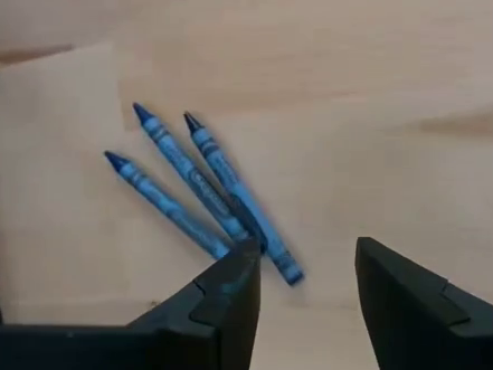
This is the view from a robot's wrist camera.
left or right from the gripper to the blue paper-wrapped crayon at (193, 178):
Left.
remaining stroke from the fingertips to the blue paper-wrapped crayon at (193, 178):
74 millimetres.
